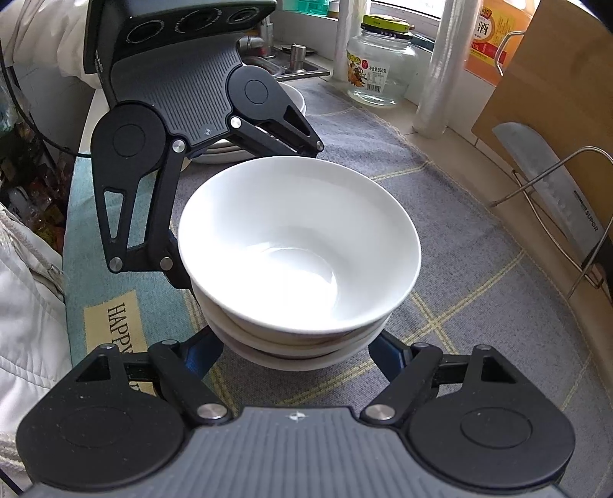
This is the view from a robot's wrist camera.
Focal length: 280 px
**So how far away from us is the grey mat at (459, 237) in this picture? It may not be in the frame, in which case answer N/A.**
24.7 centimeters

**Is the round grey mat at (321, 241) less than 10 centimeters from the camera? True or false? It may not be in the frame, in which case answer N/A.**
N/A

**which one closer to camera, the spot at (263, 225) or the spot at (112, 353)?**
The spot at (112, 353)

